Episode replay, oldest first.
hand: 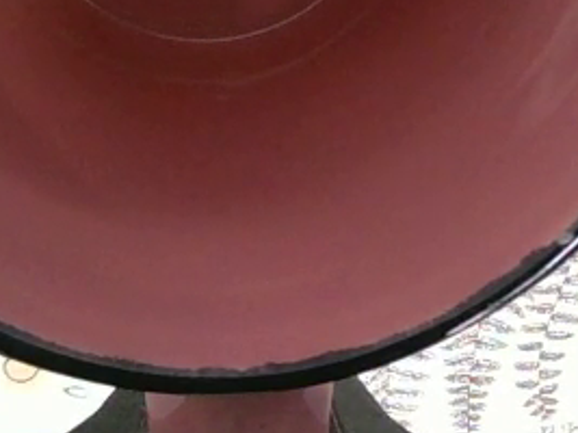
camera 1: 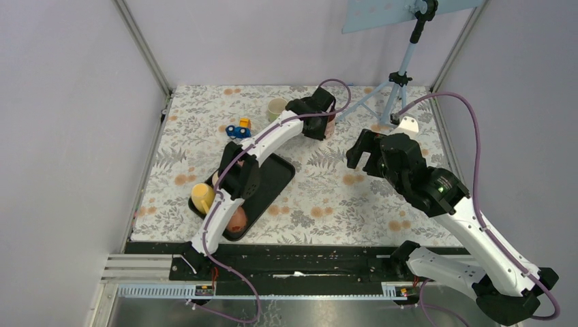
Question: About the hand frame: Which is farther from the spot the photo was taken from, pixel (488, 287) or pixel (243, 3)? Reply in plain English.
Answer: Looking at pixel (488, 287) and pixel (243, 3), the one further back is pixel (243, 3).

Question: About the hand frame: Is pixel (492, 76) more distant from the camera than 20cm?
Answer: nope

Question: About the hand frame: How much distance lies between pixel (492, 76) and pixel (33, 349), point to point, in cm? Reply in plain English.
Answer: The distance of pixel (492, 76) from pixel (33, 349) is about 5.4cm.

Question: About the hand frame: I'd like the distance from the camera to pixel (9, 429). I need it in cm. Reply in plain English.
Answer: The distance from the camera to pixel (9, 429) is 22.6cm.

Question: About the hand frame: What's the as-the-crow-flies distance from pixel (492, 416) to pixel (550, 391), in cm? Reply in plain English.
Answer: The straight-line distance between pixel (492, 416) and pixel (550, 391) is 1.6cm.

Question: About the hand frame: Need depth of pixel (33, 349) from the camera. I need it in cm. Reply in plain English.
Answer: The camera is separated from pixel (33, 349) by 7.5cm.

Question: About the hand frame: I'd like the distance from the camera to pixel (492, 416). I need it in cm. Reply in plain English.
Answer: Pixel (492, 416) has a depth from the camera of 24.1cm.

